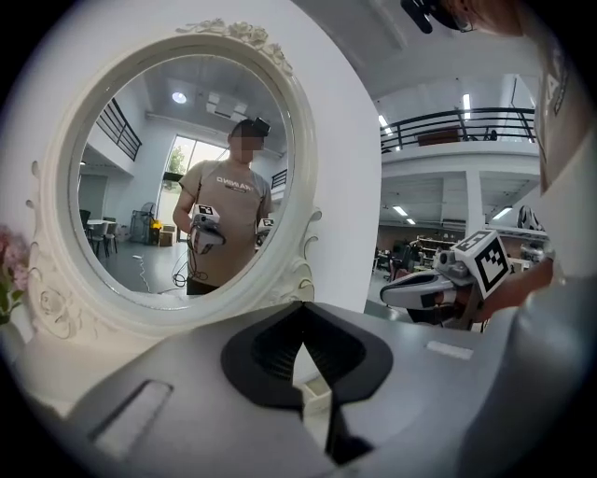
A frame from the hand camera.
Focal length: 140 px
Question: I'm trying to figure out if the surface at 305,118 or the surface at 342,326 is closer to the camera. Which? Reply in plain English.
Answer: The nearer one is the surface at 342,326.

Question: how about the surface at 352,281, is it farther than 10 inches from the camera
Answer: yes

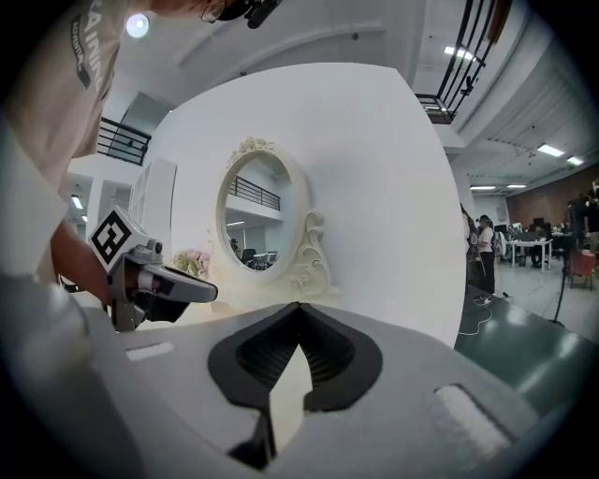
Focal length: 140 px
Question: I'm trying to figure out if the surface at 419,244 or the surface at 292,162 is closer to the camera. Which? Reply in plain English.
Answer: The nearer one is the surface at 419,244.

Question: how about the surface at 268,168, is it farther than 56 inches from the camera
Answer: no

